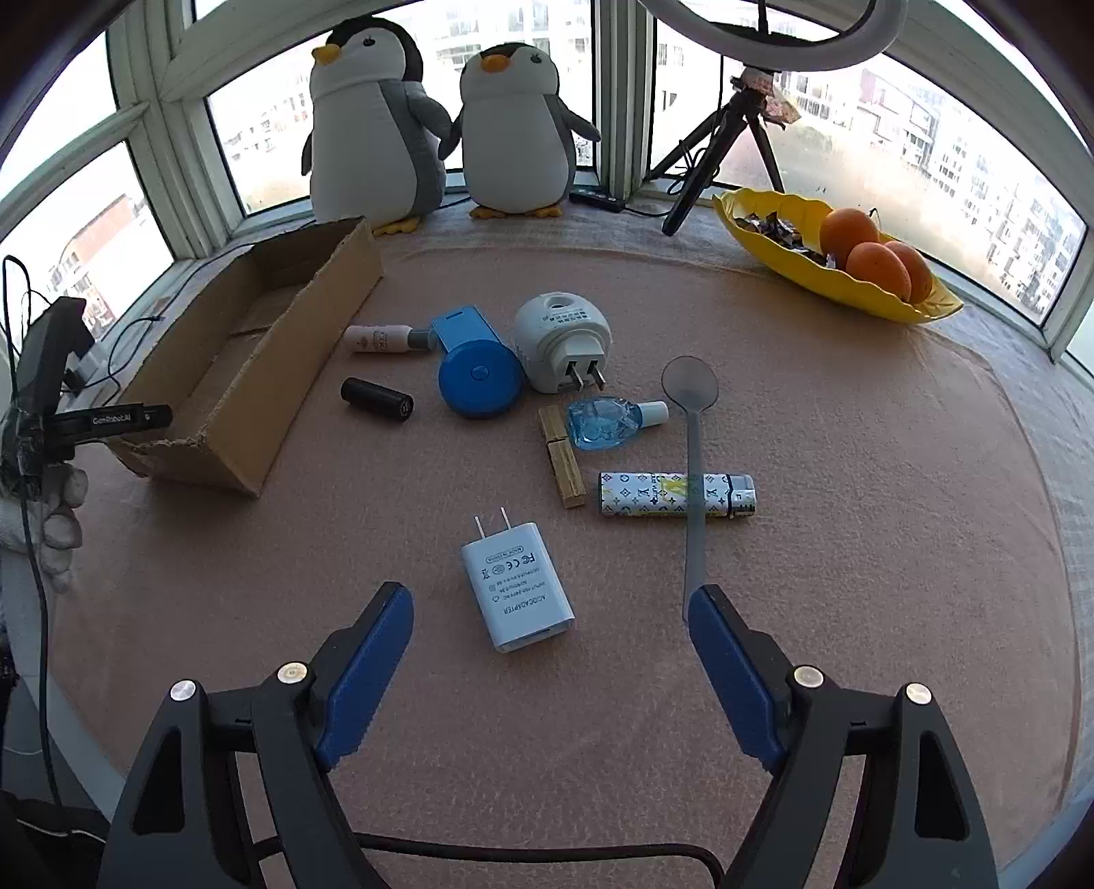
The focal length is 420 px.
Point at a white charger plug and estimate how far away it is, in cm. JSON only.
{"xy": [518, 591], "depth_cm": 16.8}
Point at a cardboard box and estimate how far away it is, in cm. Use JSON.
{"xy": [233, 415], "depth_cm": 18.9}
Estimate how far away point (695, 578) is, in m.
0.188
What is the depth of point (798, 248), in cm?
33.3
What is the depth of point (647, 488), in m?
0.204
